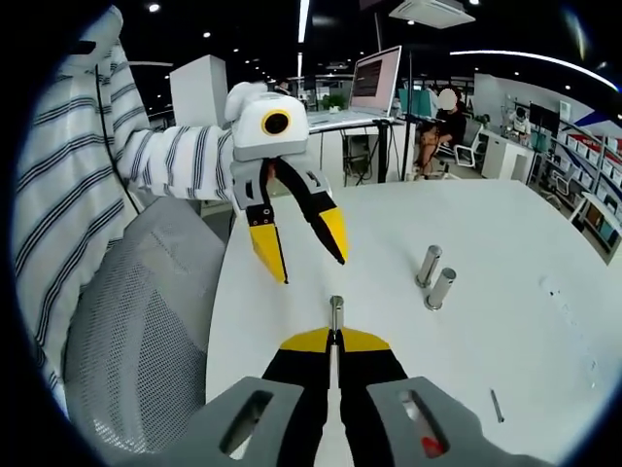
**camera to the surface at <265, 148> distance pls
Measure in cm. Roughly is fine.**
The surface at <265, 148> sits about 18 centimetres away.

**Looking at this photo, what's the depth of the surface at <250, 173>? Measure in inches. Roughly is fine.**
7 inches.

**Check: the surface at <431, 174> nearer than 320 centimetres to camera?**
yes

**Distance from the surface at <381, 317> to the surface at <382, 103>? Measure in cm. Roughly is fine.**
About 58 centimetres.

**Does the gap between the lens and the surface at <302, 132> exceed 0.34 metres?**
no

